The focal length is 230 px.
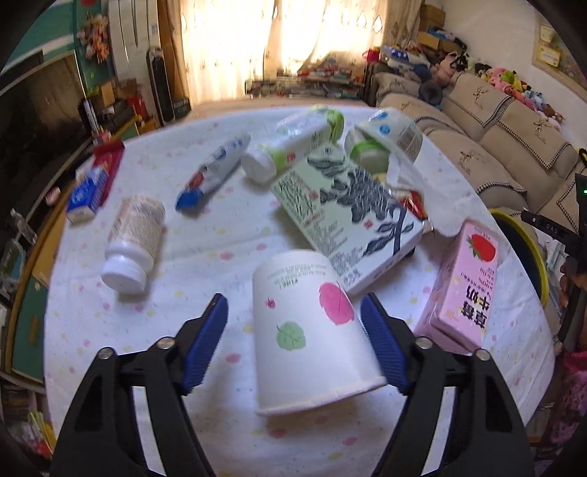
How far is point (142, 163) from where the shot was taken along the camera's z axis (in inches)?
10.29

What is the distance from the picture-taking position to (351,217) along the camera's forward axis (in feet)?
0.52

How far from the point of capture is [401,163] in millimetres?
200

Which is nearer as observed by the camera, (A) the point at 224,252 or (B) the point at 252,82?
(A) the point at 224,252

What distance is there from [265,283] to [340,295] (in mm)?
39

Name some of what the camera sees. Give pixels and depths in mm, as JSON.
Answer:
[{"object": "paper cup", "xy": [310, 330], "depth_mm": 86}, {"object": "bench", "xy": [219, 235], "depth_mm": 197}]

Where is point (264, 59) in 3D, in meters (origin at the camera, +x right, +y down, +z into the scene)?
(-0.298, -2.063, 1.921)

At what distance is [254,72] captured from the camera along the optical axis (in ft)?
6.55

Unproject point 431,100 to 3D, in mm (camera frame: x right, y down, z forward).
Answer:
(1279, -1291, 1457)

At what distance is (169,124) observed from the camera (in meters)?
1.81

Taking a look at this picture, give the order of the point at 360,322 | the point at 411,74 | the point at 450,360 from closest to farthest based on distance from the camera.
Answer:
the point at 450,360
the point at 360,322
the point at 411,74

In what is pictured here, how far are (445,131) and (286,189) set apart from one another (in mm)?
1458

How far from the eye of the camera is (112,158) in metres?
0.25

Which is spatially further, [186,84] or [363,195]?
[186,84]

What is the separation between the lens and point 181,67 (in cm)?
171.8

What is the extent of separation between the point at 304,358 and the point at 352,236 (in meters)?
0.10

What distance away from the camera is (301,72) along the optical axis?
2.00 m

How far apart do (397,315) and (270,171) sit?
17.9 centimetres
